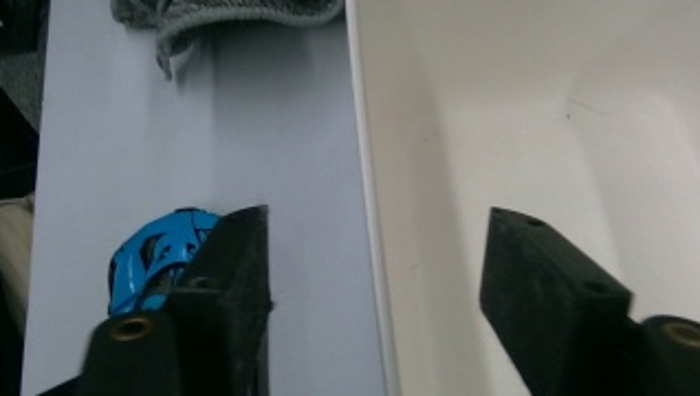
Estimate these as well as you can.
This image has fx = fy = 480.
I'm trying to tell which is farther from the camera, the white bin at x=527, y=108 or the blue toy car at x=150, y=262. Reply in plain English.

The white bin.

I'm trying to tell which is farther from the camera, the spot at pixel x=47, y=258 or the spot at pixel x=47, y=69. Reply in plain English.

The spot at pixel x=47, y=69.

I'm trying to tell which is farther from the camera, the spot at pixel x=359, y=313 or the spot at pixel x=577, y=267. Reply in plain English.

The spot at pixel x=359, y=313.

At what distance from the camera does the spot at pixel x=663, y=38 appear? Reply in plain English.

Approximately 24.7 cm.

